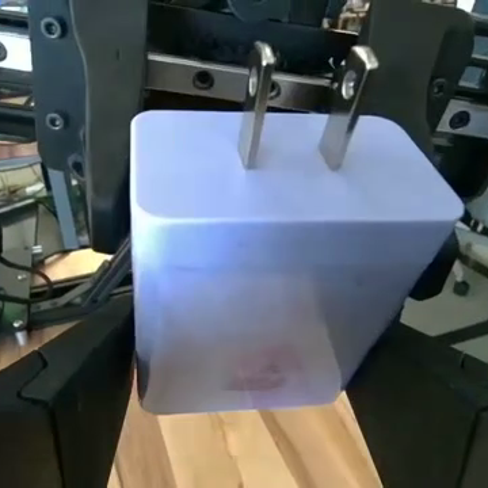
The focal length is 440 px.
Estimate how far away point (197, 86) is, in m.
0.13
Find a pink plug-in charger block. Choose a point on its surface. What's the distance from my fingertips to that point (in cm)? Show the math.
Where the fingertips would meet: at (237, 325), depth ≈ 11.0 cm
Pink plug-in charger block: at (285, 248), depth ≈ 6.2 cm
Forward = object depth - fingertip depth = 6.2 - 11.0 = -4.8 cm
Right of the fingertips ≈ 0.2 cm
Down from the fingertips ≈ -1.9 cm
Distance = √(forward² + right² + down²) = √((-4.8)² + 0.2² + (-1.9)²) = 5.2 cm
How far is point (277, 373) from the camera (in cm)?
8.9
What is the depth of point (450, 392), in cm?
6.3
